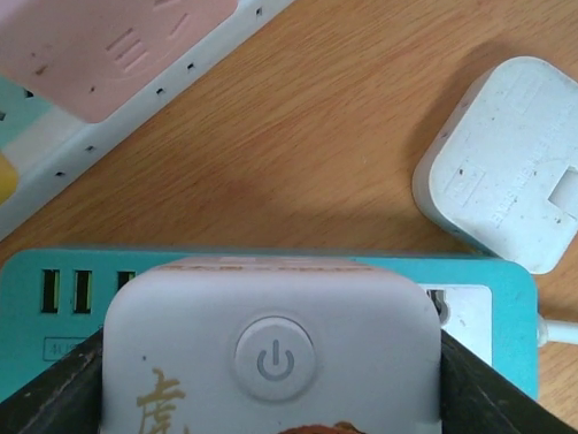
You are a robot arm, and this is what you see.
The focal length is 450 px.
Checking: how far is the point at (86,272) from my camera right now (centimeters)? 12 cm
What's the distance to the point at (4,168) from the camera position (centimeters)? 11 cm
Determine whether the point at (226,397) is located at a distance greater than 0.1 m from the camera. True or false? false
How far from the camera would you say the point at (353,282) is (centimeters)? 7 cm
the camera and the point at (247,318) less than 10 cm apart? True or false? true
